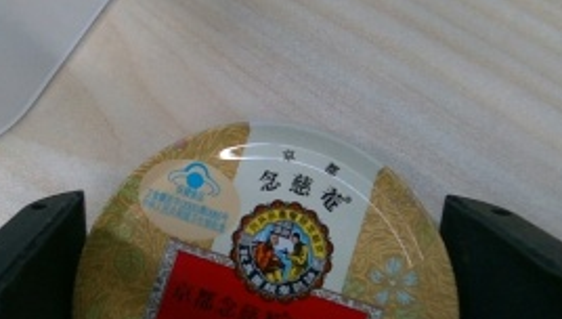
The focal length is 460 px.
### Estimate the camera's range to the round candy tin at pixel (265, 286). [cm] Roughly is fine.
8 centimetres.

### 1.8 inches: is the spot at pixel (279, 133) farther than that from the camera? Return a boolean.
True

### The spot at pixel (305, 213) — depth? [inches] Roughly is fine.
The camera is 3 inches from the spot at pixel (305, 213).

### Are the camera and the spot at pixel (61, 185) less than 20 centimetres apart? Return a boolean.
True

